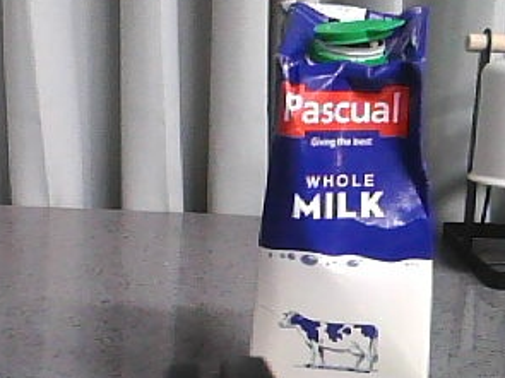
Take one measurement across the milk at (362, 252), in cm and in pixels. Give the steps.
Real size ≈ 6.6 cm
Opposite edges: (260, 247), (431, 256)
Size in pixels = sqrt((431 - 260)^2 + (256 - 247)^2) = 171 px
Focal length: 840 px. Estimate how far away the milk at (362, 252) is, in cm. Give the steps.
Depth = focal length * real size / size in pixels = 840 * 6.6 / 171 = 32.4 cm
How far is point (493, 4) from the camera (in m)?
0.729
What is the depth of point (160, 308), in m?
0.558
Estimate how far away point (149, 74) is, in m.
0.766
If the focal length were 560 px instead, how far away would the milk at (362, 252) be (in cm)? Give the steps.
Depth = focal length * real size / size in pixels = 560 * 6.6 / 171 = 21.6 cm
